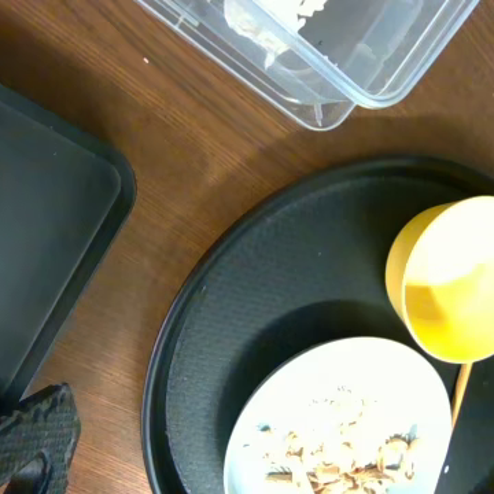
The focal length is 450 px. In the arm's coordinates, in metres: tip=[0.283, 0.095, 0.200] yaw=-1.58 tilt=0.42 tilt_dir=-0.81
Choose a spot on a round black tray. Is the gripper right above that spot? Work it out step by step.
Round black tray: at (283, 292)
Where the gripper would land: (197, 247)
Offset right in the image ≈ 0.059 m
Offset up in the image ≈ -0.035 m
Image right, in the arm's axes = (cos(yaw), sin(yaw)) = (cos(-1.58), sin(-1.58)) = (-0.009, -1.000)
Image up, in the arm's axes = (-sin(yaw), cos(yaw)) = (1.000, -0.009)
Move = offset right · image right + offset up · image up = 0.059 · (-0.009, -1.000) + (-0.035) · (1.000, -0.009) = (-0.036, -0.059) m
Goal = tip + move = (0.283, 0.095) + (-0.036, -0.059) = (0.247, 0.036) m
Distance to move = √((-0.036)² + (-0.059)²) = 0.069 m
Lined up (within 0.02 m)? 0.069 ≥ 0.02, so no
